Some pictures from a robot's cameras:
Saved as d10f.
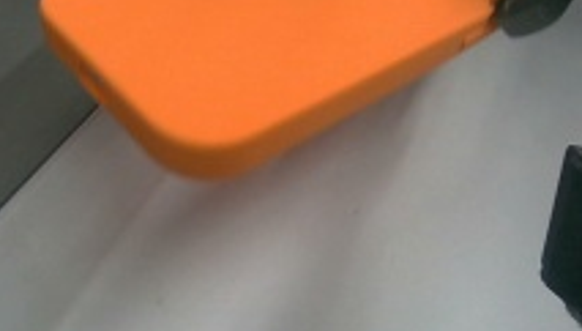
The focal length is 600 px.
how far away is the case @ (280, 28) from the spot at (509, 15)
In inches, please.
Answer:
2.3 inches
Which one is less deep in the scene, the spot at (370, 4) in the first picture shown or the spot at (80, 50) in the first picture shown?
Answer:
the spot at (80, 50) in the first picture shown
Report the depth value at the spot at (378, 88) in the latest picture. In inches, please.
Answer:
5.5 inches
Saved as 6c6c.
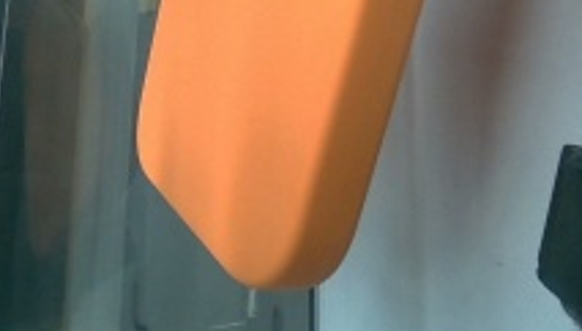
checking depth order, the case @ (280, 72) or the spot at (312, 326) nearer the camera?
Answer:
the case @ (280, 72)
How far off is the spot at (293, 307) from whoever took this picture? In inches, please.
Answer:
7.6 inches
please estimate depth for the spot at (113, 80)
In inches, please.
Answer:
13.7 inches
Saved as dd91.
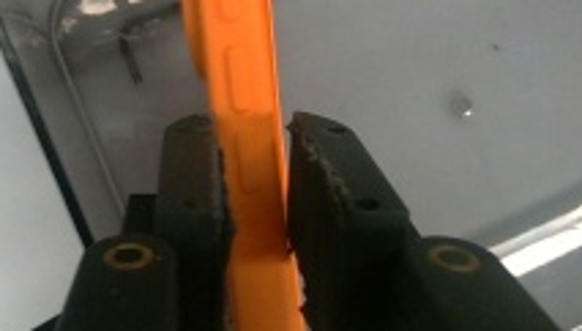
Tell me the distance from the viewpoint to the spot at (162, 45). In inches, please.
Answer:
7.0 inches
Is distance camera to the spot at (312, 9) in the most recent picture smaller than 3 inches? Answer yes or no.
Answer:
no
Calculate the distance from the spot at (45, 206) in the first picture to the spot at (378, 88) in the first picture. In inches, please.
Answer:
4.6 inches
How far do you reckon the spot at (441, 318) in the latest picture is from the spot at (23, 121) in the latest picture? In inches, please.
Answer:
5.6 inches
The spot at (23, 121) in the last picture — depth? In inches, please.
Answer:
6.6 inches
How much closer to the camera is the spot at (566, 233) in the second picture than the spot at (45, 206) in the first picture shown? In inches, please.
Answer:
4.1 inches
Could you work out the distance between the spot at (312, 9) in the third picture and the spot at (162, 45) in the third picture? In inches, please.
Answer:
1.9 inches
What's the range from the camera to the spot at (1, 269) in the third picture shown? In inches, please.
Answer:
6.6 inches
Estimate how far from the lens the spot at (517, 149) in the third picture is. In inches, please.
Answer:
8.2 inches
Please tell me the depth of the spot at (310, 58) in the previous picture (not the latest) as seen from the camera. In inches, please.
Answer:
3.4 inches
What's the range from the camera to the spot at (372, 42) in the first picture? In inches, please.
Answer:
5.6 inches
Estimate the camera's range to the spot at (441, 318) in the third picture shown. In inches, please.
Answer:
2.6 inches
